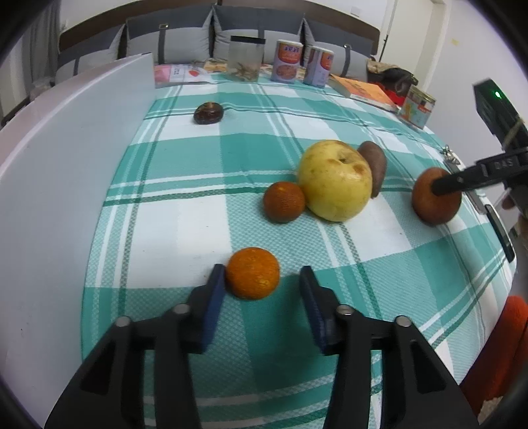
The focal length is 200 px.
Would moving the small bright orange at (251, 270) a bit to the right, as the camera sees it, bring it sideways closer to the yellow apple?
yes

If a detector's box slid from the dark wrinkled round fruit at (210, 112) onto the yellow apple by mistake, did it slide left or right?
right

